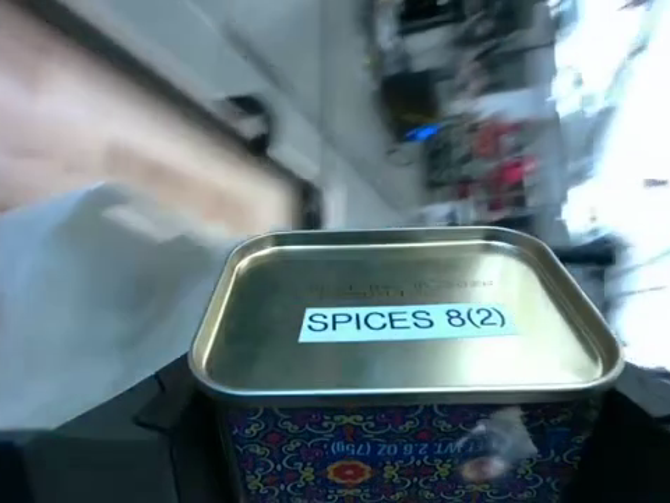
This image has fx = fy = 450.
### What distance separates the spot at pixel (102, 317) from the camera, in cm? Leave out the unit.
34.1

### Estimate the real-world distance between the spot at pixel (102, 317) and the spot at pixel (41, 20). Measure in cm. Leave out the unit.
21.3

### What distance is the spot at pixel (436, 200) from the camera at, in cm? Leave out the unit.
470.0

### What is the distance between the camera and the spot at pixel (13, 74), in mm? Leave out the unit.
294

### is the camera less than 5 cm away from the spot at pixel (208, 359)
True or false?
False

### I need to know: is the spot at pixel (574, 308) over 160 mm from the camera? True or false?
False

